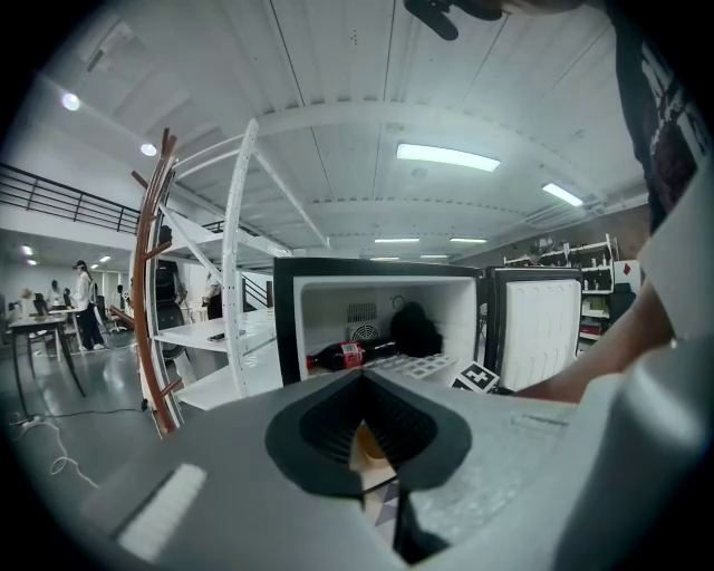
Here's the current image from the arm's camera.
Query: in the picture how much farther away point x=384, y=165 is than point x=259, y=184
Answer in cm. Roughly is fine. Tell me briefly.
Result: Roughly 123 cm farther from the camera.
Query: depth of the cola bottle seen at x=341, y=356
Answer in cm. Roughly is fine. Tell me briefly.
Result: Somewhere near 34 cm.
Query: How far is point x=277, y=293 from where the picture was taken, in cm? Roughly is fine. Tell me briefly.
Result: 17 cm or so.
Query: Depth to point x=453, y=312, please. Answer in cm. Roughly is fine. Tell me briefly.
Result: Looks like 38 cm.
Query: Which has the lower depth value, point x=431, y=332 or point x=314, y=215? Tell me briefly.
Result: Point x=431, y=332 is in front.
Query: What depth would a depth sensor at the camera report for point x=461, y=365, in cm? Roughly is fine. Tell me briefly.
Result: Close to 36 cm.
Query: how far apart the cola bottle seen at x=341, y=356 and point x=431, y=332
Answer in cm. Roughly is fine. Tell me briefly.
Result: About 24 cm.
